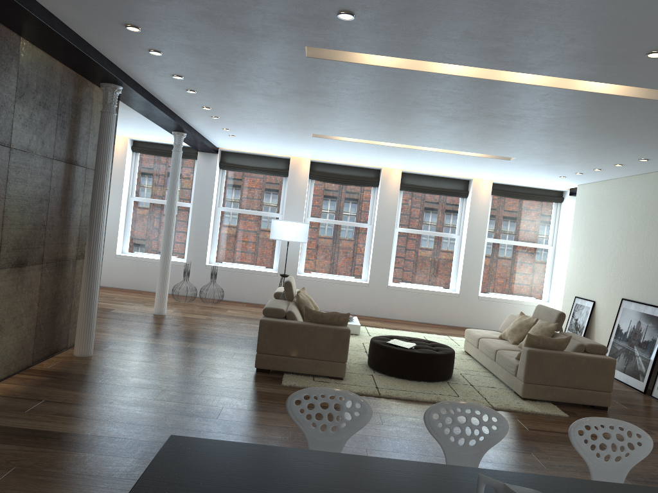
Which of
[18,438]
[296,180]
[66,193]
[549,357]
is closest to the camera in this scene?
[18,438]

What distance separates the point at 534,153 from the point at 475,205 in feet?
12.2

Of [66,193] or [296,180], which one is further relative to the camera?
[296,180]

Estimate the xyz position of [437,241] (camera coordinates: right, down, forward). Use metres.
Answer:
(2.25, -0.11, 11.79)

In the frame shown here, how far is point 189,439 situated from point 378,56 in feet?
11.1

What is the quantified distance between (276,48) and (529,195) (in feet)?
28.0

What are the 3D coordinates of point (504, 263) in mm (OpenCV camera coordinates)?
(3648, 353, 11828)

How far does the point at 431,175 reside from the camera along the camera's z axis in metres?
11.7

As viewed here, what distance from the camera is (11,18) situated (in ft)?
13.5

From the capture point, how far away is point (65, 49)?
15.8 feet

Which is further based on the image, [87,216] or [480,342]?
[480,342]

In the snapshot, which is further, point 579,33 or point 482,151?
point 482,151

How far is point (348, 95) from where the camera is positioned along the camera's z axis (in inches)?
225

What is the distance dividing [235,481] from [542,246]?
1097 centimetres

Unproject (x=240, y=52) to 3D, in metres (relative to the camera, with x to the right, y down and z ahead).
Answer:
(-0.72, -1.59, 4.66)

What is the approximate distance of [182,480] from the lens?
193cm

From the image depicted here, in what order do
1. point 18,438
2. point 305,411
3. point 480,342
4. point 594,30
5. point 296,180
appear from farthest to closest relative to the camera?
point 296,180
point 480,342
point 18,438
point 594,30
point 305,411

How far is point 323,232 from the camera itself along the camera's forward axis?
1174cm

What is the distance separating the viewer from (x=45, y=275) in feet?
18.2

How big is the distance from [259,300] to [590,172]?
253 inches

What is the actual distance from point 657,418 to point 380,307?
5.86 metres

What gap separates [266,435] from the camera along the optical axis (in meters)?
4.41

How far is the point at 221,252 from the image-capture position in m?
11.7
